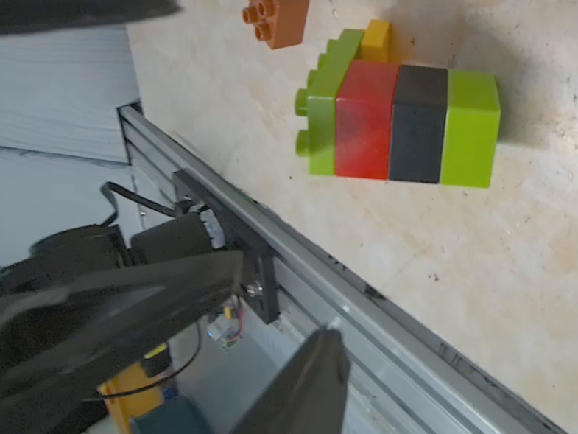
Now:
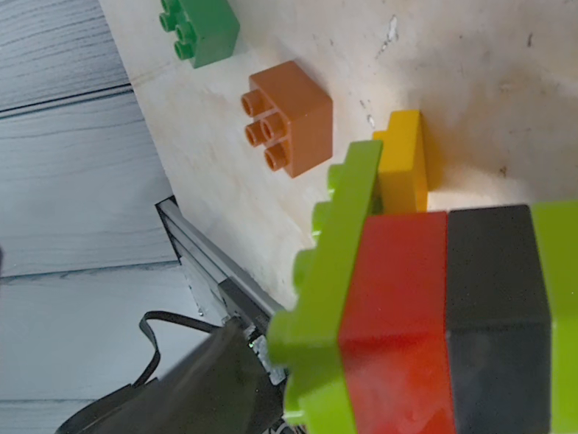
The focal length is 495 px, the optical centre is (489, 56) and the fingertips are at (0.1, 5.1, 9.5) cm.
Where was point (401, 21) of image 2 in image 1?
out of view
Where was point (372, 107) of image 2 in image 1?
[337, 4]
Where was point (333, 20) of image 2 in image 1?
out of view
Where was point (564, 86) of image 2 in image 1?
out of view
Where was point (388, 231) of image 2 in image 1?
[364, 65]
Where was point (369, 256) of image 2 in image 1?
[353, 72]
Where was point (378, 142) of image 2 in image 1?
[362, 31]
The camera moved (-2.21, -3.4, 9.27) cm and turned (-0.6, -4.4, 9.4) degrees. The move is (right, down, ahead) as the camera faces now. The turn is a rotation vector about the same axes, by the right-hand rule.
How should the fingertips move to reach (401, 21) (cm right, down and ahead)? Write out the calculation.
In image 1: out of view, so can't triangulate
Estimated depth ≈ 14.7 cm
Right of the camera = (x - centre x) · depth / focal length = (401 - 489) · 14.7 / 495 = -2.6 cm
Down from the camera = (y - centre y) · depth / focal length = (21 - 56) · 14.7 / 495 = -1.0 cm
Offset = (right, down, depth) - fingertips = (-2.6, -1.0, 14.7) - (0.1, 5.1, 9.5) = (-2.7, -6.1, 5.2) cm
Between the fingers? no
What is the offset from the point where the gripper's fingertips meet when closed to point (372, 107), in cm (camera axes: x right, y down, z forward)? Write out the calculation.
In image 1: (337, 4)
Lens distortion: small, but non-square pixels can throw off triangulation
Estimated depth ≈ 17.5 cm
Right of the camera = (x - centre x) · depth / focal length = (372 - 489) · 17.5 / 495 = -4.1 cm
Down from the camera = (y - centre y) · depth / focal length = (107 - 56) · 17.5 / 495 = 1.8 cm
Offset = (right, down, depth) - fingertips = (-4.1, 1.8, 17.5) - (0.1, 5.1, 9.5) = (-4.2, -3.3, 8.0) cm
Between the fingers? no
